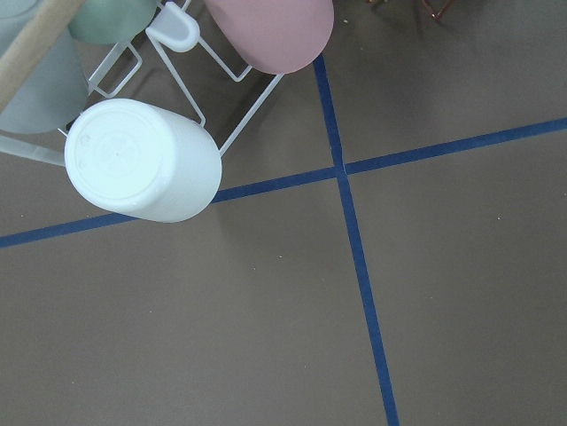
### I want to know how far point (268,104) is from the camera. Report lengths in millimeters. Tell me briefly.
I'd estimate 360 millimetres.

### Any idea how far point (535,148) is from point (485,192)? Report lengths in millimeters. Tell me briefly.
About 57 millimetres apart.

### how far away is point (517,128) from the camera in this shot
Report lengths in millimeters. Tell me briefly.
That's 352 millimetres.

### From point (517,128), how far is point (493,304)? Report lengths in millimeters. Tell me briefly.
Just about 153 millimetres.

### Estimate depth: point (535,148). Report lengths in millimeters. Tell me briefly.
That's 352 millimetres.

